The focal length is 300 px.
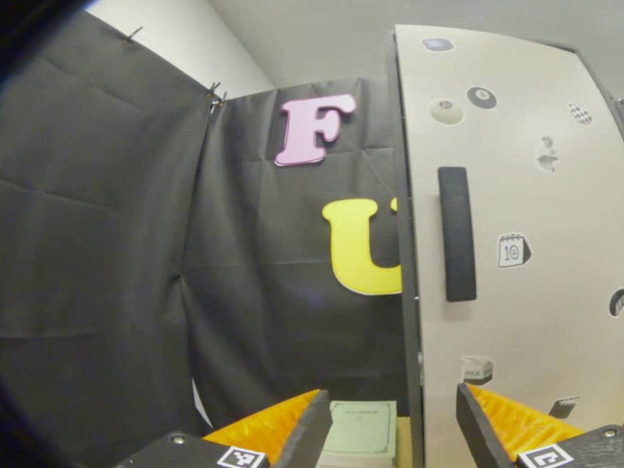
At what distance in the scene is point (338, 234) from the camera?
877 millimetres

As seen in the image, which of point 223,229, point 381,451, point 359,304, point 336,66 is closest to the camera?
point 381,451

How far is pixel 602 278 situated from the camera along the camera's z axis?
227 mm

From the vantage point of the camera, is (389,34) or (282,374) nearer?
(389,34)

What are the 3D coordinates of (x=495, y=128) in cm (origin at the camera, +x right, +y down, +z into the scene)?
(22.7, -16.3, 29.9)

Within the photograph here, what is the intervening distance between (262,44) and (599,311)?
9.068 feet

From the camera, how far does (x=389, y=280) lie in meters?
0.795

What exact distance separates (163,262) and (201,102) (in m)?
0.813

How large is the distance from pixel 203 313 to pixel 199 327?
0.203 ft

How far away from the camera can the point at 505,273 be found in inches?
10.55

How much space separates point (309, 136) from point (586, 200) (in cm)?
94.0

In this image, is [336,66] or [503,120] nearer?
[503,120]

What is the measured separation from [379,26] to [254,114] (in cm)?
150.3

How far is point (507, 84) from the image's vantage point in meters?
0.310

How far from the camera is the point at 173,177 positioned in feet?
3.300

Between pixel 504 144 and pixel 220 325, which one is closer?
pixel 504 144

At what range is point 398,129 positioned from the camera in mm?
371

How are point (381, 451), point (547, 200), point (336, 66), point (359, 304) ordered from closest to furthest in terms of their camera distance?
point (547, 200) → point (381, 451) → point (359, 304) → point (336, 66)

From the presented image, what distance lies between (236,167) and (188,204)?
24.5 cm

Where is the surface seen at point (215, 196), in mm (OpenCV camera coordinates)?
(-370, -157, 1049)

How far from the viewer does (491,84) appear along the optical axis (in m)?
0.317

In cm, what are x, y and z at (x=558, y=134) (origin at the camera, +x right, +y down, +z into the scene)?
(32.4, -16.7, 27.0)

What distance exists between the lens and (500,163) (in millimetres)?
289
